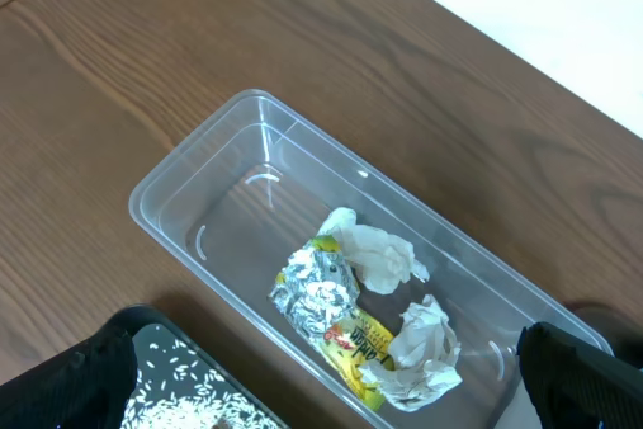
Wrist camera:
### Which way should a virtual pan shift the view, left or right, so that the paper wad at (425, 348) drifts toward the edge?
left

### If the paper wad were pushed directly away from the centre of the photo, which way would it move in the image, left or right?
right

